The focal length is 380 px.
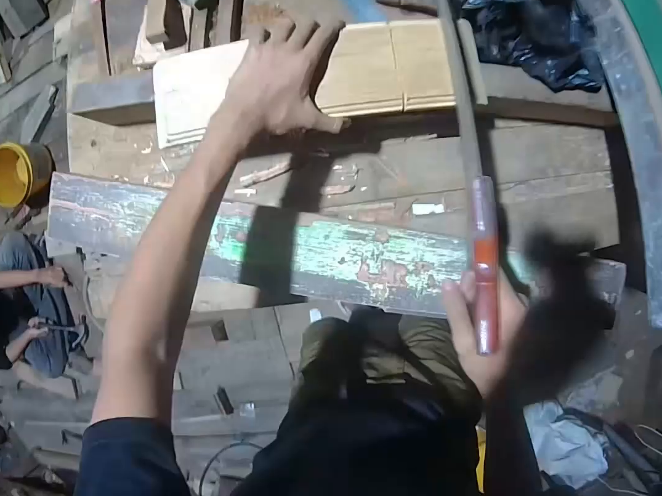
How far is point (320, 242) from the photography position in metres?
0.481

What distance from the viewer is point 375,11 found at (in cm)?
46.9

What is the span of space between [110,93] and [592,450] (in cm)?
171.9

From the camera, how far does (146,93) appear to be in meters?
0.393

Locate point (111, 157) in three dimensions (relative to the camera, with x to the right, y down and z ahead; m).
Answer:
(-0.352, -0.138, 0.519)

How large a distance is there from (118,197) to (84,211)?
2.72 inches

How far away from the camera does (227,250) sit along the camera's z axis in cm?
48.2

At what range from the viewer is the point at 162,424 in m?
0.243

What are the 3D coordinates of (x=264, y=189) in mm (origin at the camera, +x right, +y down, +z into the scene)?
(-94, -82, 526)

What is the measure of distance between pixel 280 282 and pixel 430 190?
25.3 cm

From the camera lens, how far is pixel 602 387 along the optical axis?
4.570 feet

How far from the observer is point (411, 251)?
0.484 m

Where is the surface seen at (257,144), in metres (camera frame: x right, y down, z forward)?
(-0.105, -0.145, 0.514)

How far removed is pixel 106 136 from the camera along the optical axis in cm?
51.3

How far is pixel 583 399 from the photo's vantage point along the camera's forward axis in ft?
4.599

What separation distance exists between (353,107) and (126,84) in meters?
0.292

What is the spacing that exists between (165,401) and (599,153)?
0.705 m
